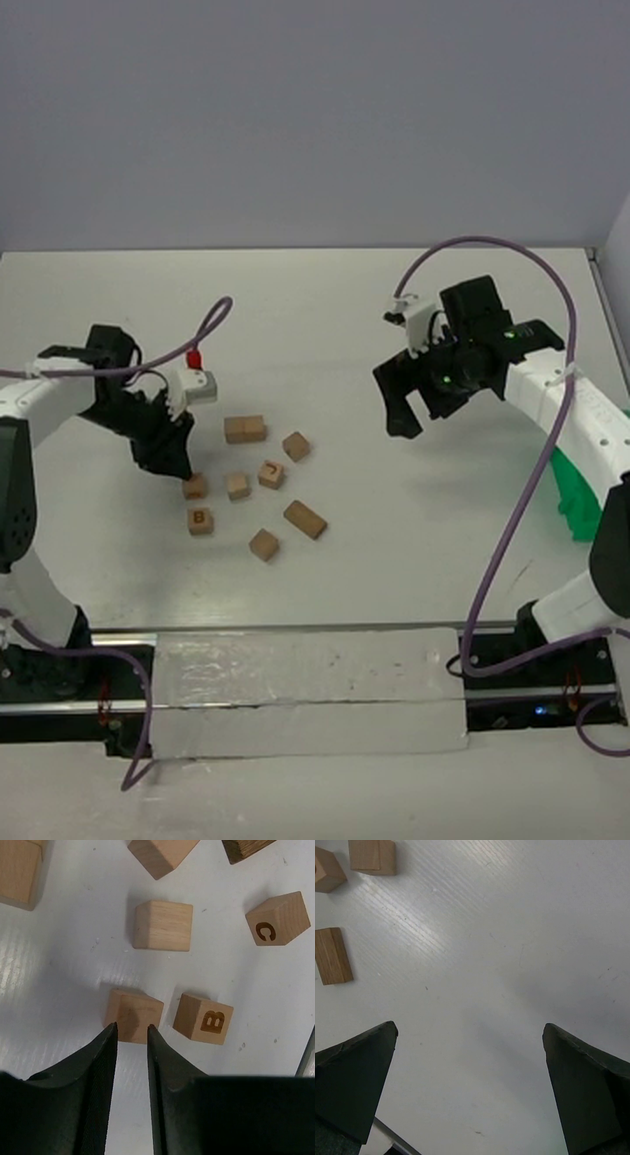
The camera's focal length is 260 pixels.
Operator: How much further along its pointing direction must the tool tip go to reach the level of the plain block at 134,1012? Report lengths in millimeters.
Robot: roughly 15 millimeters
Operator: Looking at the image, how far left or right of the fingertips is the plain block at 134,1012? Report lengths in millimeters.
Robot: right: 1 millimeter
